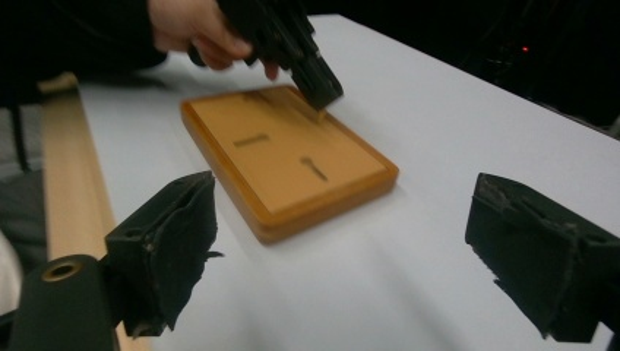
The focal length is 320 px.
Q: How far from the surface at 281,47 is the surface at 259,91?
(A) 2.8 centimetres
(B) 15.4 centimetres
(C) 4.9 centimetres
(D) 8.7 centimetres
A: D
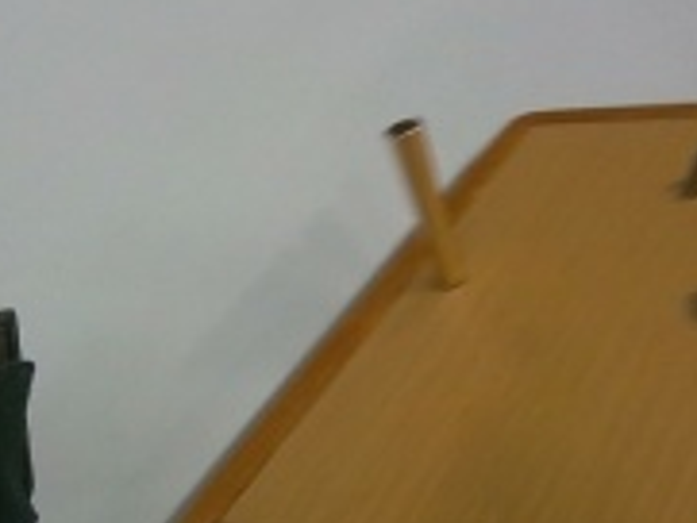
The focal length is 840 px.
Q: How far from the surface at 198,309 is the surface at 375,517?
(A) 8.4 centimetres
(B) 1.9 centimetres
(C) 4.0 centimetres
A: A
